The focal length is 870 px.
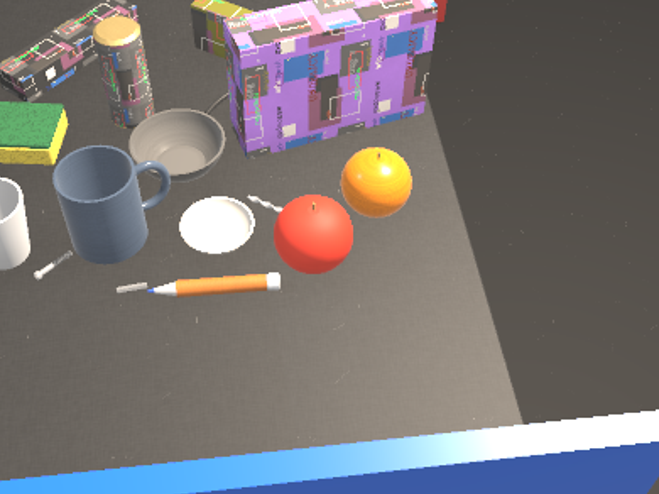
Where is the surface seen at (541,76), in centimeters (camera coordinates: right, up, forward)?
(54.8, 43.9, 221.6)

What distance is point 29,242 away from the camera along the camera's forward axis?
3.072 feet

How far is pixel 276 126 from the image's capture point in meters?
1.01

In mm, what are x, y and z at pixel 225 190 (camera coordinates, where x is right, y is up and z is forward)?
(-120, 66, 1002)

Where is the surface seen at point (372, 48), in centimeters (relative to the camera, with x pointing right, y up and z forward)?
(4.9, 22.6, 97.7)

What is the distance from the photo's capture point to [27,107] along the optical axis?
1035mm

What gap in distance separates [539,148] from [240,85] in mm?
1252

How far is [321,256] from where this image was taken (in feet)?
2.88

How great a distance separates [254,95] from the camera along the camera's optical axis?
96.1 centimetres

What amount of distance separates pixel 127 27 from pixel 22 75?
179 millimetres

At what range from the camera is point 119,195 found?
0.86 metres

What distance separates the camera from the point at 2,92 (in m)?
1.10

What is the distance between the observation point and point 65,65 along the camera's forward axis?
110.4 cm

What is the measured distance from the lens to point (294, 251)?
87.9 cm

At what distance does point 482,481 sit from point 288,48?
1.793 feet
